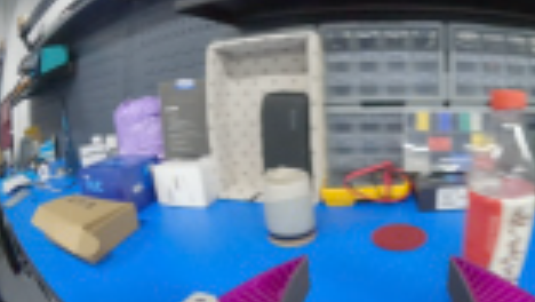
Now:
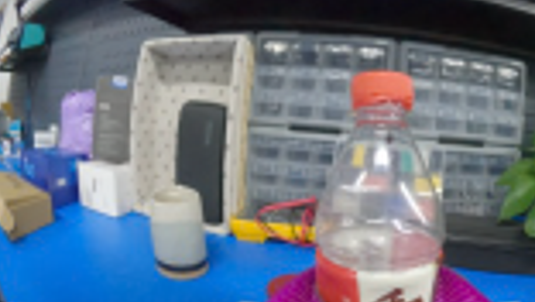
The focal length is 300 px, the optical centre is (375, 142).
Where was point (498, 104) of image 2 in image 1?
[532, 70]
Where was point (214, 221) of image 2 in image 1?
hidden
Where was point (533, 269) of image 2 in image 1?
out of view
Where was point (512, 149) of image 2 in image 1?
out of view
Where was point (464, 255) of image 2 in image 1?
hidden
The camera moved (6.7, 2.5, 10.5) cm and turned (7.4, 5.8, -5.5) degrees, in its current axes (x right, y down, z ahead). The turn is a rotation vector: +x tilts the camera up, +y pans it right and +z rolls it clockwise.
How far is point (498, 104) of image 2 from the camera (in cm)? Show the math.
Match in image 1: (532, 70)
Lens distortion: too large to triangulate
Depth ≈ 57.8 cm
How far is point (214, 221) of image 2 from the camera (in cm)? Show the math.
Match in image 1: hidden, so can't triangulate
Depth ≈ 46.7 cm
